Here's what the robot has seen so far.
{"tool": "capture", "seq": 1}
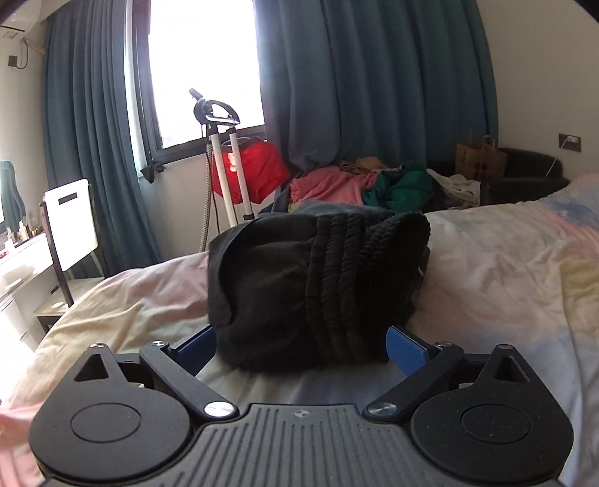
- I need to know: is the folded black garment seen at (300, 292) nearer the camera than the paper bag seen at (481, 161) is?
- Yep.
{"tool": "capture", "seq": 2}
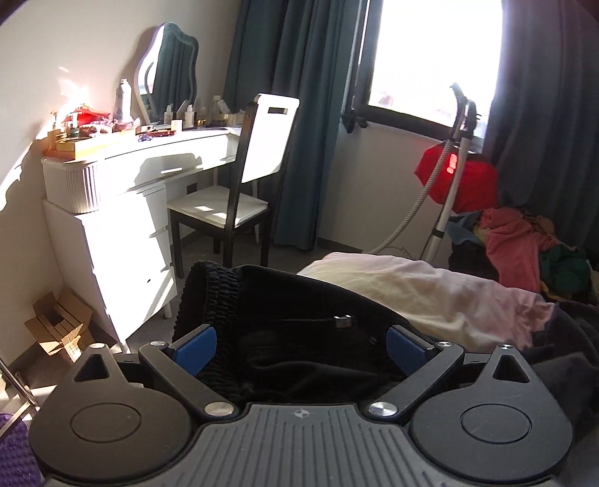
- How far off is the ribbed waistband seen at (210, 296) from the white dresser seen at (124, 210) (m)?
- Approx. 0.654 meters.
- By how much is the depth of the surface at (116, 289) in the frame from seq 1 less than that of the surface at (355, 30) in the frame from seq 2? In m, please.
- 0.758 meters.
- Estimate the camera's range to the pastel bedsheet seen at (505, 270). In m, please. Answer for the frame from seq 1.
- Approx. 0.362 meters.
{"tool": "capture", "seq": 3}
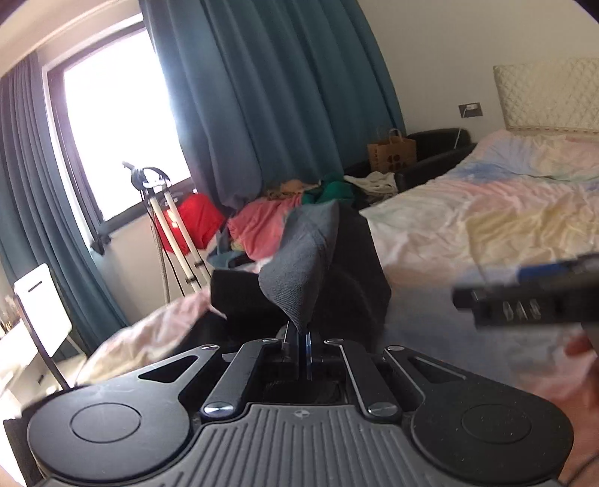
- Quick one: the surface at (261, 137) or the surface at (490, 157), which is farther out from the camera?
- The surface at (261, 137).
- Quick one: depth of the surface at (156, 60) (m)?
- Approx. 1.335 meters.
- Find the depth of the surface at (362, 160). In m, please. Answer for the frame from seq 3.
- Approx. 1.887 meters.
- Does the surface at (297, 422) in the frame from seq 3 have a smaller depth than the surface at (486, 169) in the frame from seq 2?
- Yep.
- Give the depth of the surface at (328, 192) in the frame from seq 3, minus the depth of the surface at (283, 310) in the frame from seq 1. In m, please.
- 1.096 meters.
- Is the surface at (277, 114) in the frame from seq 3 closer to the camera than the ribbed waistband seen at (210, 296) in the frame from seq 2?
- Nope.
